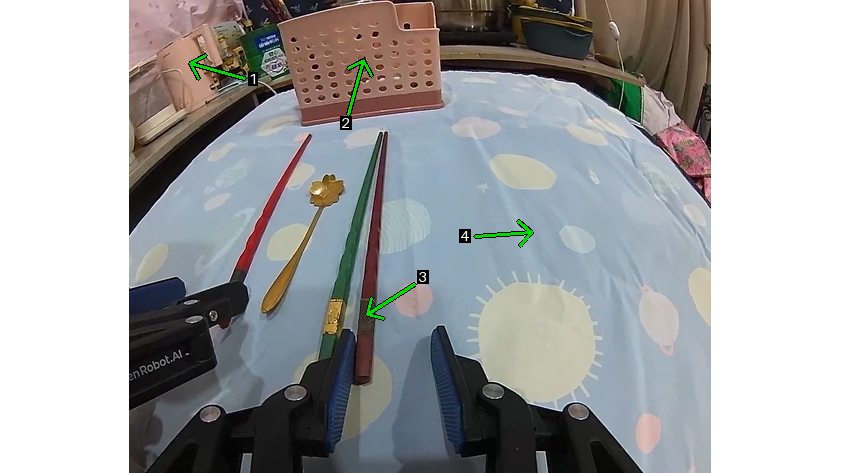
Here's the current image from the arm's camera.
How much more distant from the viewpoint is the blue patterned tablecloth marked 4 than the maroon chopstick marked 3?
3.6cm
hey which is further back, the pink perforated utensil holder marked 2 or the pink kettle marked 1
The pink kettle
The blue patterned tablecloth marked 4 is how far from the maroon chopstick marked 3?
10.7cm
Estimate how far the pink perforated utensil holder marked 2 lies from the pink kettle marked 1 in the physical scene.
65.5cm
